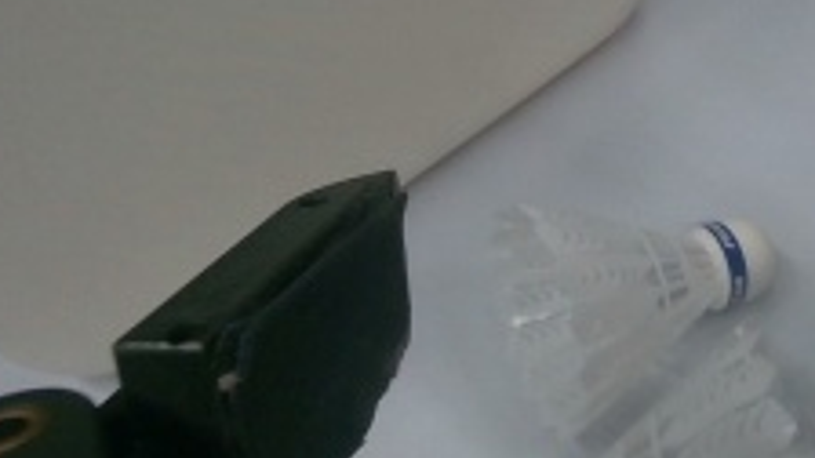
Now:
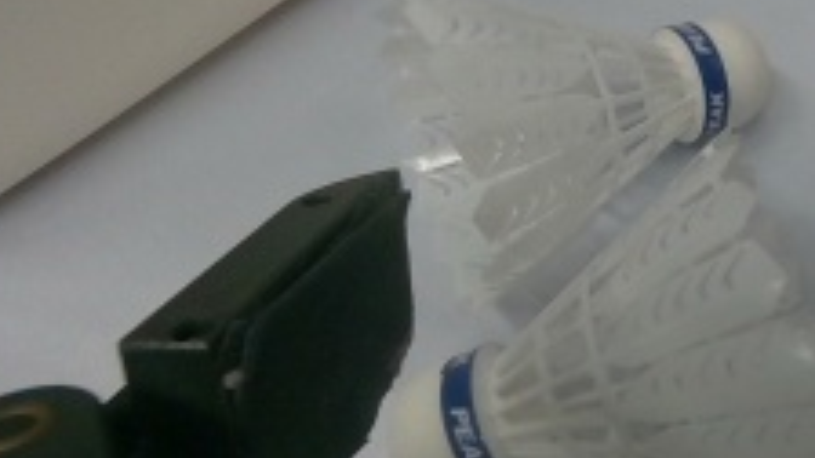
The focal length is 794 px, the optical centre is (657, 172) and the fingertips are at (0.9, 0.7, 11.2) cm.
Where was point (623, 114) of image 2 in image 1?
[670, 290]
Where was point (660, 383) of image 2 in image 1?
out of view
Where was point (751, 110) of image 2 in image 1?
[763, 285]
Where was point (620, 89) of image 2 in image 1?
[670, 275]
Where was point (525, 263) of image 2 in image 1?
[604, 404]
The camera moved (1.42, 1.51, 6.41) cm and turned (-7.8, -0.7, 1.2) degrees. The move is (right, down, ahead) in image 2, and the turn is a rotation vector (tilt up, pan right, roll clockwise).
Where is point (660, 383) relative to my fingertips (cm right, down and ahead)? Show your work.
In image 1: out of view, so can't triangulate
Estimated depth ≈ 11.8 cm
Right of the camera = (x − centre x) × depth ÷ focal length = (660 − 657) × 11.8 ÷ 794 = 0.0 cm
Down from the camera = (y − centre y) × depth ÷ focal length = (383 − 172) × 11.8 ÷ 794 = 3.1 cm
From the fingertips = (right, down, depth) − fingertips = (0.0, 3.1, 11.8) − (0.9, 0.7, 11.2) = (-0.9, 2.4, 0.6) cm
Is that point where the fingertips would close? no
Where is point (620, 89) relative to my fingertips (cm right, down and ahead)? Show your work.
In image 1: (670, 275)
Lens distortion: small
With the camera's turn undone = (670, 275) rotated by (7.8, 0.7, -1.2) degrees = (681, 166)
Shift in y = 166 − 89 = 77 px
Pixels from centre = 166 − 172 = -6 px
Depth = (focal length × move down − pixels from centre × move ahead) ÷ shift = (794 × 1.51 − (-6) × 6.41) ÷ 77 = (1198.94 − (-38.46)) ÷ 77 = 1237.4 ÷ 77 = 16.1 cm
Right of the camera = (x − centre x) × depth ÷ focal length = (620 − 657) × 16.1 ÷ 794 = -0.8 cm
Down from the camera = (y − centre y) × depth ÷ focal length = (89 − 172) × 16.1 ÷ 794 = -1.7 cm
From the fingertips = (right, down, depth) − fingertips = (-0.8, -1.7, 16.1) − (0.9, 0.7, 11.2) = (-1.7, -2.4, 4.9) cm
Is that point where the fingertips would close? no
